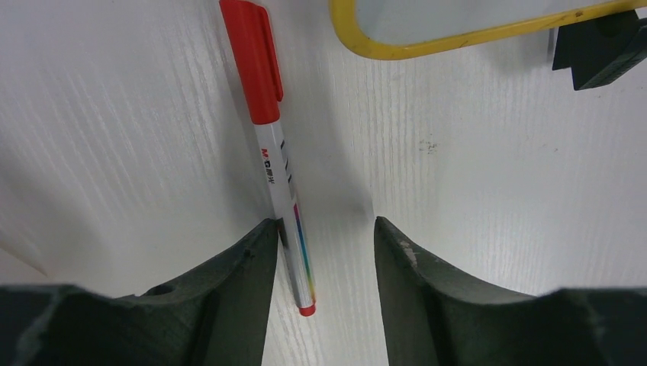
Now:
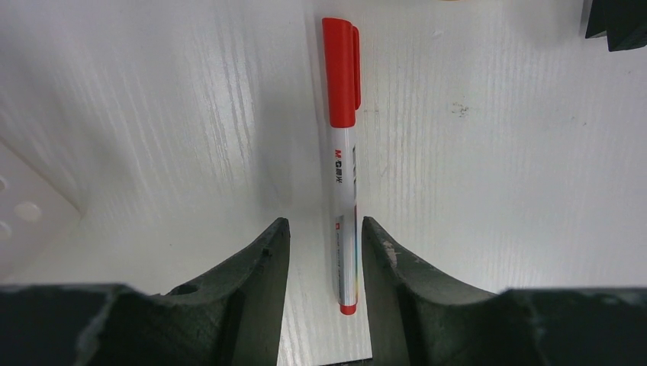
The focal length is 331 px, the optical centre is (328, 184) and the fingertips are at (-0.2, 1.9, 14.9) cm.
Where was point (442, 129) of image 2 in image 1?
[410, 166]
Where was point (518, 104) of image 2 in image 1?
[487, 136]
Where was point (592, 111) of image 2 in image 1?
[563, 138]
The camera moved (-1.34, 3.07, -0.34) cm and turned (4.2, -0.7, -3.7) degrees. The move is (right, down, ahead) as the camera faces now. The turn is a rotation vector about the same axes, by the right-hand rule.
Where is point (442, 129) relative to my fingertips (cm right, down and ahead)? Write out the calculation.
Match in image 1: (410, 166)
Lens distortion: small
Corrected for the turn = (410, 166) rotated by (-4.2, 0.7, 3.7) degrees = (414, 196)
Shift in y = 196 - 129 = 67 px
Pixels from centre = 196 - 184 = 12 px
Depth = (focal length · move down - pixels from centre · move ahead) / shift = (331 · 3.07 - 12 · (-0.34)) / 67 = (1016.17 - (-4.08)) / 67 = 1020.25 / 67 = 15.2 cm
Right of the camera = (x - centre x) · depth / focal length = (442 - 328) · 15.2 / 331 = 5.2 cm
Down from the camera = (y - centre y) · depth / focal length = (129 - 184) · 15.2 / 331 = -2.5 cm
Offset = (right, down, depth) - fingertips = (5.2, -2.5, 15.2) - (-0.2, 1.9, 14.9) = (5.4, -4.4, 0.3) cm
Between the fingers? no
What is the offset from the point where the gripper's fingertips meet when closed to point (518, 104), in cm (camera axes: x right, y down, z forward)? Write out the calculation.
Match in image 1: (487, 136)
Lens distortion: small
Corrected for the turn = (487, 136) rotated by (-4.2, 0.7, 3.7) degrees = (493, 171)
Shift in y = 171 - 104 = 67 px
Pixels from centre = 171 - 184 = -13 px
Depth = (focal length · move down - pixels from centre · move ahead) / shift = (331 · 3.07 - (-13) · (-0.34)) / 67 = (1016.17 - 4.42) / 67 = 1011.75 / 67 = 15.1 cm
Right of the camera = (x - centre x) · depth / focal length = (518 - 328) · 15.1 / 331 = 8.7 cm
Down from the camera = (y - centre y) · depth / focal length = (104 - 184) · 15.1 / 331 = -3.6 cm
Offset = (right, down, depth) - fingertips = (8.7, -3.6, 15.1) - (-0.2, 1.9, 14.9) = (8.9, -5.5, 0.2) cm
Between the fingers? no
